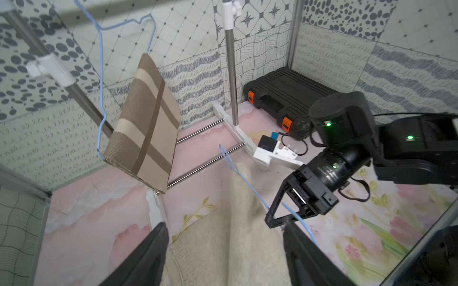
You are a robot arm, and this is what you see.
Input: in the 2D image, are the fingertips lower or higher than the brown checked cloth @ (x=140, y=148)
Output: lower
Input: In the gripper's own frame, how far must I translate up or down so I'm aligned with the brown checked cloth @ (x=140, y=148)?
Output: down by 9.7 cm
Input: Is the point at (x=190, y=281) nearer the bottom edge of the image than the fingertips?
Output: yes
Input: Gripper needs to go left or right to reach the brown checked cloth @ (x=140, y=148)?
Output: left
